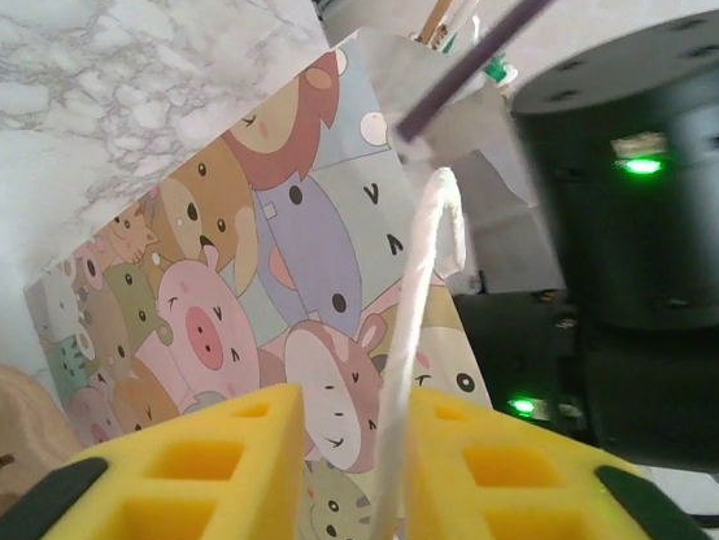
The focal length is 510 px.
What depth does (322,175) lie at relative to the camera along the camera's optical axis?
0.448 ft

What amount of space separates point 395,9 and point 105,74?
1.376ft

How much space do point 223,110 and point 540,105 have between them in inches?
16.10

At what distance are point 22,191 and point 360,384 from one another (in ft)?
0.911

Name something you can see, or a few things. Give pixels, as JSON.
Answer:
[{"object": "white bag handle", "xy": [423, 242]}]

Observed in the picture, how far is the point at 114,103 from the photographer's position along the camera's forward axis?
0.382 m

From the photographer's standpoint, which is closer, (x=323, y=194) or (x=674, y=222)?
(x=674, y=222)

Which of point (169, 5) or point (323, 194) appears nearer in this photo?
point (323, 194)

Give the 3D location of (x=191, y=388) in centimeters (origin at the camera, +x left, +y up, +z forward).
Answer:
(6.7, -4.7, 20.2)

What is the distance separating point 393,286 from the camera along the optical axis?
0.448ft

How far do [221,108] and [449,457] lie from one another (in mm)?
460

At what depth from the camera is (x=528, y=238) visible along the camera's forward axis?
22.4 cm

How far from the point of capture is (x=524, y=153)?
0.392ft

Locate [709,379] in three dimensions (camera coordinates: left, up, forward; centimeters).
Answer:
(-8.9, -2.8, 13.0)

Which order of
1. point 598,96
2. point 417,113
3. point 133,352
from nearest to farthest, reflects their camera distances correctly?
point 598,96
point 417,113
point 133,352

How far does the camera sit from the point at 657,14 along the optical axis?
509 millimetres

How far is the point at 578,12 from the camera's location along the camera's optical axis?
0.547m

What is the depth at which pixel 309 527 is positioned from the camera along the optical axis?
0.641ft
